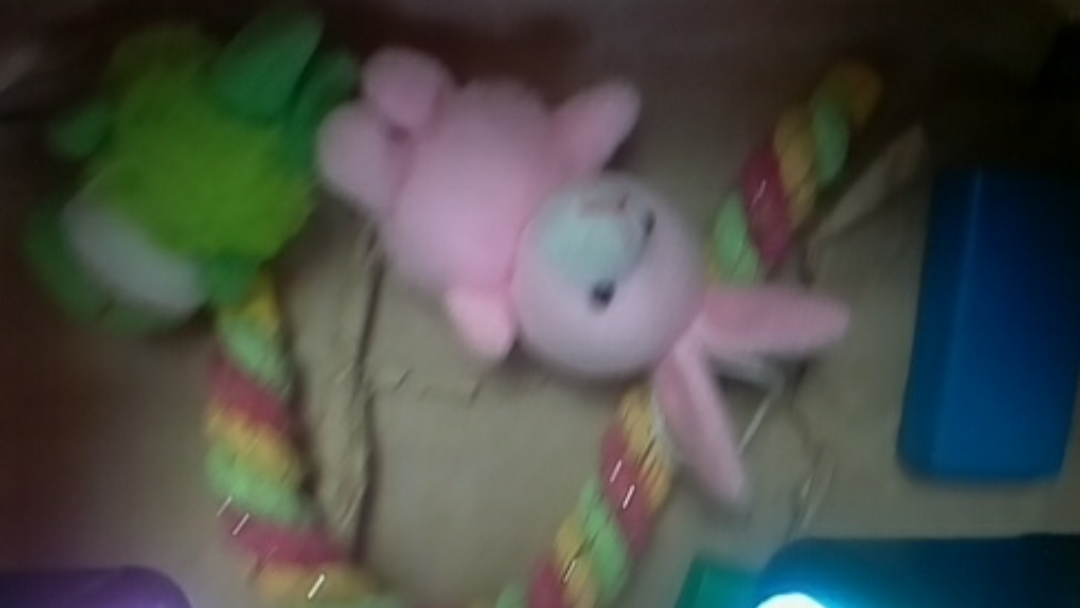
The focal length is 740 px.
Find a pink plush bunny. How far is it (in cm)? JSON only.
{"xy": [551, 256], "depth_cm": 14.2}
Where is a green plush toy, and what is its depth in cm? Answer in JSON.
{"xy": [196, 140], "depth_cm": 14.6}
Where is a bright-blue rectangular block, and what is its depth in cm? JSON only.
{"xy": [1014, 236], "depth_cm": 15.0}
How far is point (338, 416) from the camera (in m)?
0.19
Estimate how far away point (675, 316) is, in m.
0.15
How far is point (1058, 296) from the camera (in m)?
0.15
